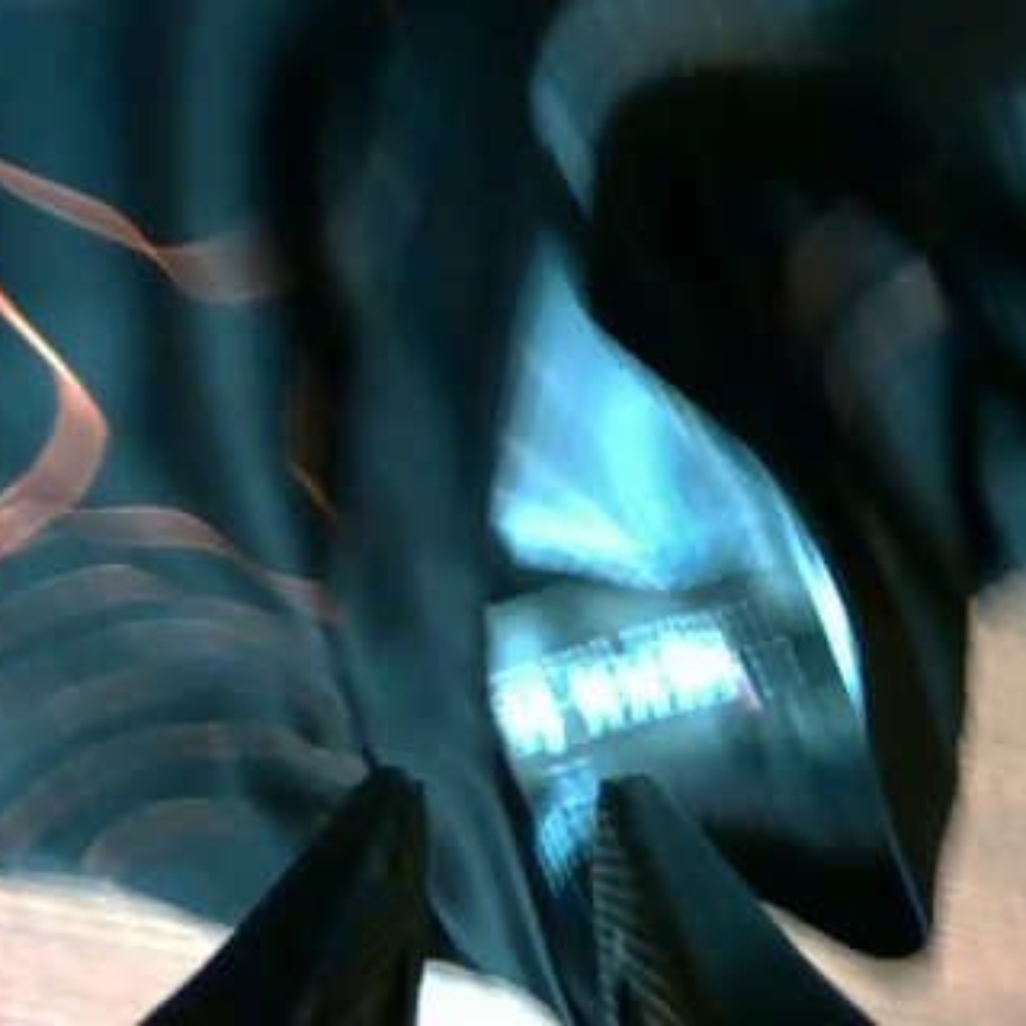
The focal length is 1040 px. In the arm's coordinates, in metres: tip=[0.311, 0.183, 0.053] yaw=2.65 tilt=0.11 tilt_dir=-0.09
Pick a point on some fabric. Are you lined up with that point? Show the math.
Fabric: pixel (43, 181)
Spot straight below the gripper: (552, 496)
Gap right in the image: about -0.070 m
Gap up in the image: about 0.043 m
Image right, in the arm's axes = (cos(yaw), sin(yaw)) = (cos(2.65), sin(2.65)) = (-0.882, 0.472)
Image up, in the arm's axes = (-sin(yaw), cos(yaw)) = (-0.472, -0.882)
Move = gap right * image right + gap up * image up = -0.070 * (-0.882, 0.472) + 0.043 * (-0.472, -0.882) = (0.041, -0.071) m
New position = tip + move = (0.311, 0.183) + (0.041, -0.071) = (0.352, 0.112) m
Distance to move = sqrt(0.041^2 + (-0.071)^2) = 0.082 m
Lined up (within 0.02 m)? 0.082 >= 0.02, so no
